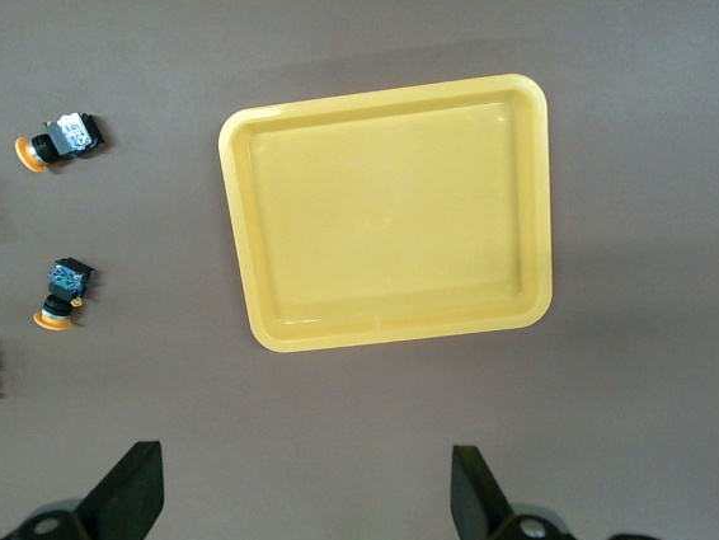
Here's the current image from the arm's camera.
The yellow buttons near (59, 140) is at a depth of 0.50 m.
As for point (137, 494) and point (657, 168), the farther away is point (657, 168).
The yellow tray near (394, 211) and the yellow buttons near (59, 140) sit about 0.36 m from each other.
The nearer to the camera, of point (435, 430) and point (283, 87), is point (283, 87).
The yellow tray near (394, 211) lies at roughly 0.54 m from the camera.
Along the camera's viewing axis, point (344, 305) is 0.57 m out.
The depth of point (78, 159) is 0.53 m.
